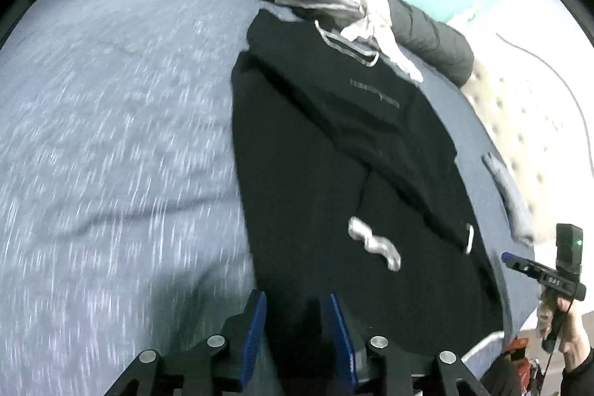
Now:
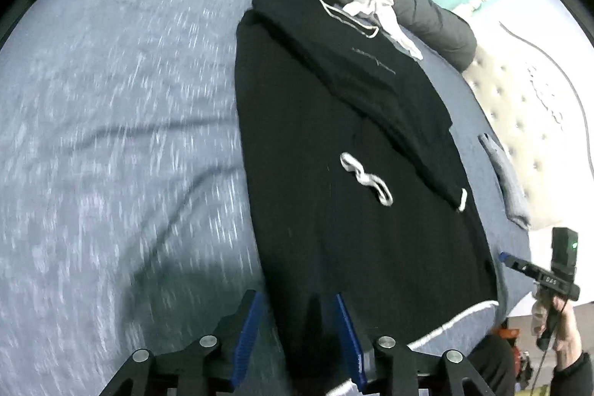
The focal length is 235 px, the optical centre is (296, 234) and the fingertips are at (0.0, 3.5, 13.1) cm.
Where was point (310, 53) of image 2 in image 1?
[311, 101]
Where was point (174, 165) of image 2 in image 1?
[177, 256]
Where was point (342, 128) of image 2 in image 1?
[348, 188]
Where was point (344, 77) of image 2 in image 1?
[348, 125]
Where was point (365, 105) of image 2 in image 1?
[372, 157]
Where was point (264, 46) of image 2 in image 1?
[262, 97]
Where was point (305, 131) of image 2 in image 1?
[310, 200]
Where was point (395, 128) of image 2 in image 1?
[403, 178]
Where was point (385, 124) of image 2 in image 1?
[393, 176]
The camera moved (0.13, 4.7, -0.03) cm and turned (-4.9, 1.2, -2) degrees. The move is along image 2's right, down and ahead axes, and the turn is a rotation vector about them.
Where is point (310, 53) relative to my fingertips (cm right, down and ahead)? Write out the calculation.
Same point in image 1: (311, 101)
Lens distortion: too large to triangulate
Depth by eye ≈ 20.9 cm
Right of the camera ≈ 1.6 cm
Down from the camera ≈ -20.6 cm
Offset = (right, down, depth) − fingertips = (1.6, -20.6, 20.9) − (0.0, 3.5, 13.1) = (1.6, -24.1, 7.8) cm
Is that point where the fingertips would close? no
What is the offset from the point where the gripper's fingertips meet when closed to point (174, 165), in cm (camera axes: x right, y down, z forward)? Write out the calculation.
Same point in image 1: (177, 256)
Lens distortion: too large to triangulate
Depth by eye ≈ 14.1 cm
Right of the camera ≈ -8.4 cm
Down from the camera ≈ -4.7 cm
Offset = (right, down, depth) − fingertips = (-8.4, -4.7, 14.1) − (0.0, 3.5, 13.1) = (-8.4, -8.2, 1.0) cm
Is that point where the fingertips would close? no
